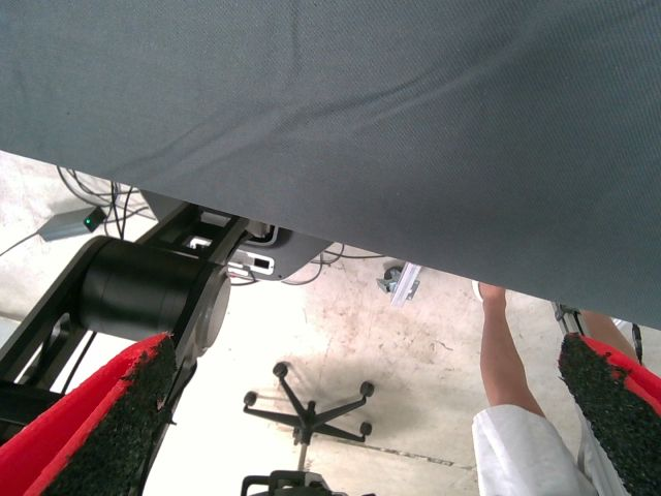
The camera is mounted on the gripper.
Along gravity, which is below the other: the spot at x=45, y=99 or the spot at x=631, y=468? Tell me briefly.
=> Of the spot at x=45, y=99 and the spot at x=631, y=468, the spot at x=45, y=99 is lower.
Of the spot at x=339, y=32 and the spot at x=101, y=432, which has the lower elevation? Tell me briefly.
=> The one that's lower is the spot at x=339, y=32.
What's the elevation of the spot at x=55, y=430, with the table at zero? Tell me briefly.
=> Relative to the table, the height of the spot at x=55, y=430 is 14.0 cm.
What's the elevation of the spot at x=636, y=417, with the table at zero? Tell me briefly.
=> The spot at x=636, y=417 is 12.2 cm above the table.
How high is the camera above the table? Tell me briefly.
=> The lens's height over the table is 16.5 cm.
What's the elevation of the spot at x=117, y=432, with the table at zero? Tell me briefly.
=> Measured up from the table, the spot at x=117, y=432 is at 13.6 cm.
